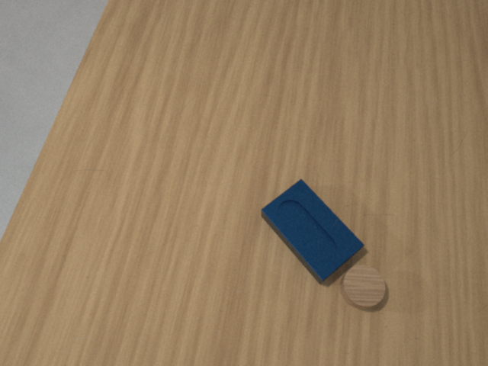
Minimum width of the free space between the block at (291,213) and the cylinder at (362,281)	9 mm
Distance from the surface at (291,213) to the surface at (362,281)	104 mm
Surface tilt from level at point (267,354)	0°
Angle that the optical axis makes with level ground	66°
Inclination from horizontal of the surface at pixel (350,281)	0°
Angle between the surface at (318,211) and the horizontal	0°
